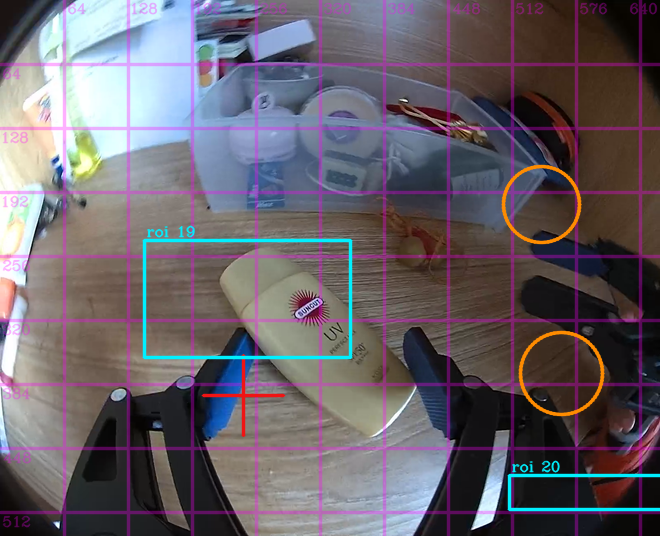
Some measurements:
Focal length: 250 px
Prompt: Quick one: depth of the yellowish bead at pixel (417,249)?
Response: I'd estimate 6.0 in.

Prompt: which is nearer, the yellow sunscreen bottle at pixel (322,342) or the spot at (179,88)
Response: The yellow sunscreen bottle at pixel (322,342).

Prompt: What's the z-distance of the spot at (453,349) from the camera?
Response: I'd say 5.3 in.

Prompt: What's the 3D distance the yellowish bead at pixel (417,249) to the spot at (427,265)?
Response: ~0.6 in

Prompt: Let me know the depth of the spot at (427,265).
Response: I'd say 6.2 in.

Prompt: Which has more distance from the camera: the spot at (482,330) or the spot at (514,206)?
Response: The spot at (514,206).

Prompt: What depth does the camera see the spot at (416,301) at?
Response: Around 5.9 in.

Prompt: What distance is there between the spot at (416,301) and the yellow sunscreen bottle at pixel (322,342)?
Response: It's about 3.0 in.

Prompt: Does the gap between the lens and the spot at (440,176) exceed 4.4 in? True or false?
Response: True.

